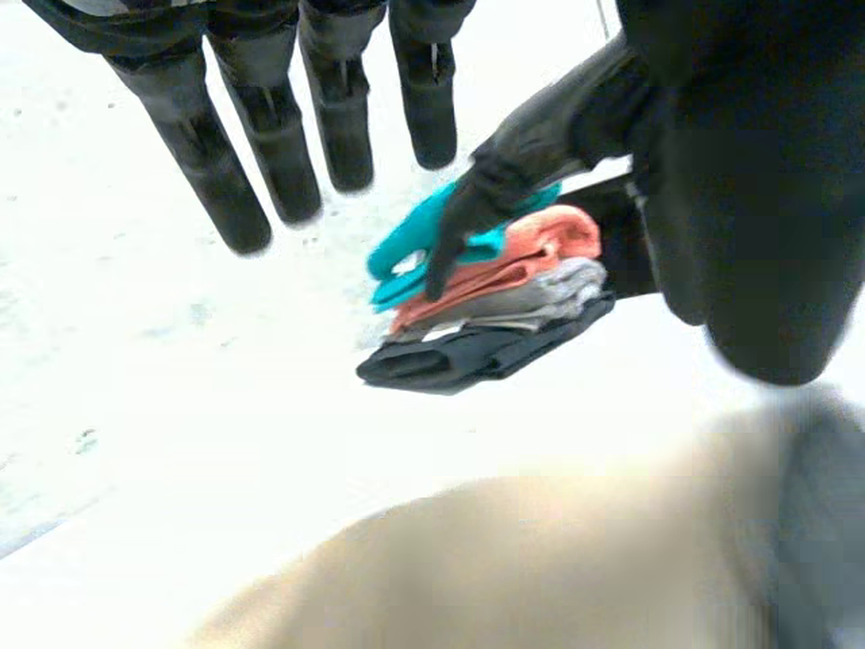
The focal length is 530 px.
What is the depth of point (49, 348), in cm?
58.1
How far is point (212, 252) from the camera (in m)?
0.751
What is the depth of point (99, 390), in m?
0.615
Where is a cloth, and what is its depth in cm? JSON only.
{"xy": [466, 357], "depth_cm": 51.6}
